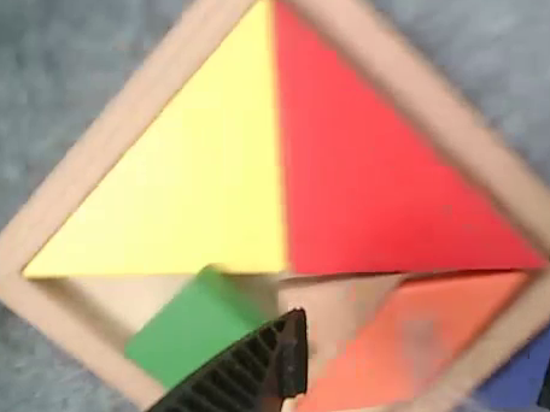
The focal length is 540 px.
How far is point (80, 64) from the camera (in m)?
0.139
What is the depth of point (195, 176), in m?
0.137
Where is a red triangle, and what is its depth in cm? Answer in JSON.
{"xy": [375, 204], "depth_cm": 14.0}
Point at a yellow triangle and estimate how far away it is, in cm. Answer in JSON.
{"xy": [189, 200], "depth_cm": 13.9}
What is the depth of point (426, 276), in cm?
14.9
